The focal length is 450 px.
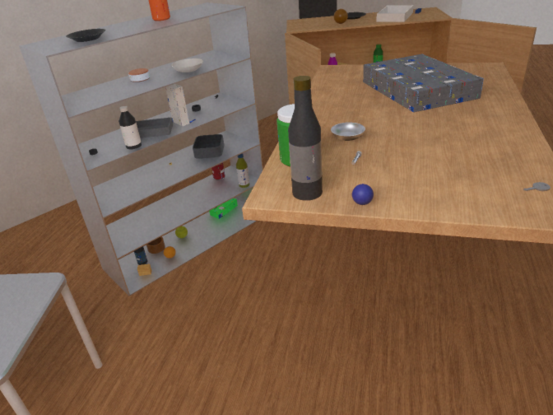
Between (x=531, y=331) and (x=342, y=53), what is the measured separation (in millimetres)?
1735

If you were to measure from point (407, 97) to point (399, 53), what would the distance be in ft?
5.211

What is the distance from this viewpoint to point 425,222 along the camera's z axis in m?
0.802

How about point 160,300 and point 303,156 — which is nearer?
point 303,156

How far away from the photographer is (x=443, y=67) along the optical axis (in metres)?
1.315

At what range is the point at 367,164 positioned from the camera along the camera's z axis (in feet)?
3.238

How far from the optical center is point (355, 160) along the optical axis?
98.9cm

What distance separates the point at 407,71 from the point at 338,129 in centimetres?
35.8

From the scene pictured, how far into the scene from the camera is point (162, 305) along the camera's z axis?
6.572ft

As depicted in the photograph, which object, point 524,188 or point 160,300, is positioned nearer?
point 524,188

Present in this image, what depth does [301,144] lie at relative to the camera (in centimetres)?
81.9

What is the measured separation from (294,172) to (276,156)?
0.199 metres

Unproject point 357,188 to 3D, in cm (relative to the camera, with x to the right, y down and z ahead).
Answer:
(14.9, -3.6, 83.7)

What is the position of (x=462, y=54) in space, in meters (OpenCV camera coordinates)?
(0.921, -0.759, 2.275)

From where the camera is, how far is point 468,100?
123.9cm

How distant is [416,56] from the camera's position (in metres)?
1.432

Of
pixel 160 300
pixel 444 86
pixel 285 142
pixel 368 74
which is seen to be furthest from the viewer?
pixel 160 300
